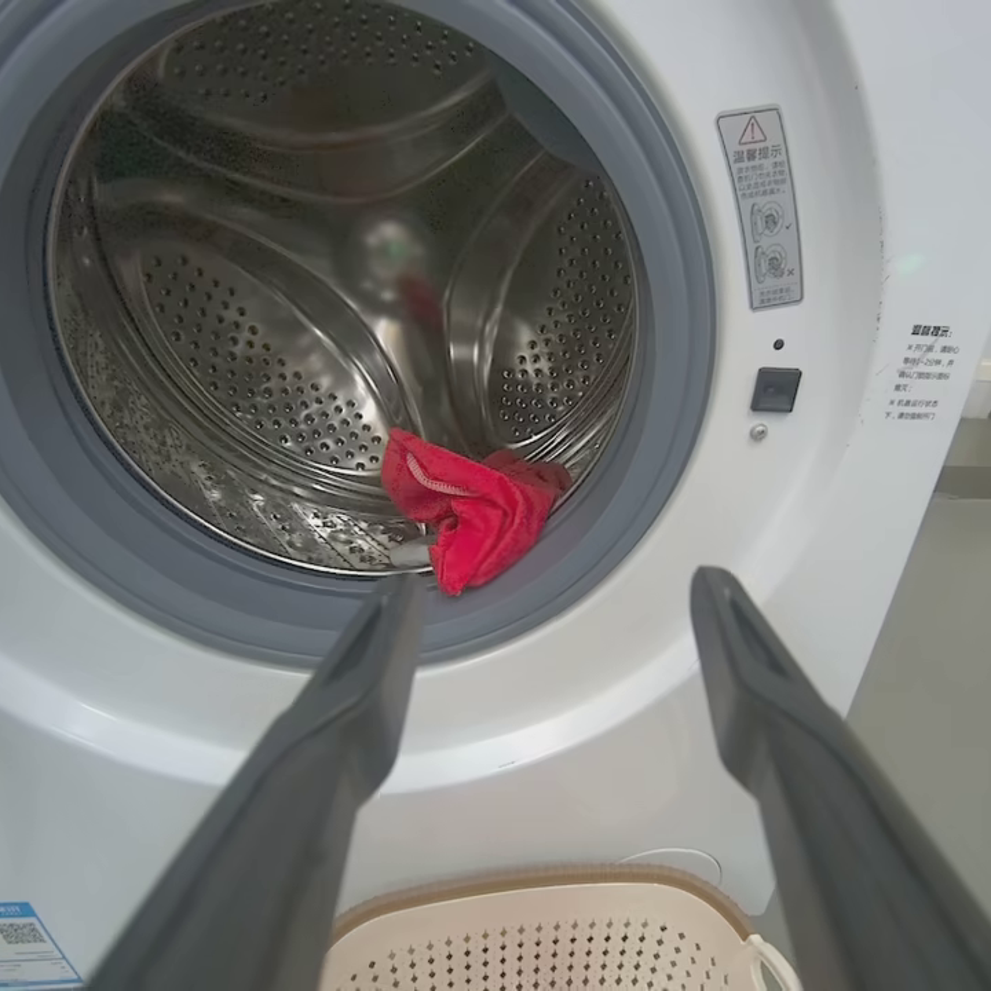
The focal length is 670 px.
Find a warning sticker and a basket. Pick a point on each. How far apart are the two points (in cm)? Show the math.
Warning sticker: at (754, 142), depth ≈ 26.1 cm
Basket: at (571, 926), depth ≈ 43.4 cm
Gap in the image plane ≈ 43.1 cm
Depth gap = 43.4 - 26.1 = 17.3 cm
Distance = √(gap in the image plane² + depth gap²) = √(43.1² + 17.3²) = 46.4 cm
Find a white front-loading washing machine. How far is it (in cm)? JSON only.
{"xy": [174, 242], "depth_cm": 54.8}
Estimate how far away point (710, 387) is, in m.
0.315
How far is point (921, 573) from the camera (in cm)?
97.0
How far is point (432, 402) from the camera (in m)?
0.654
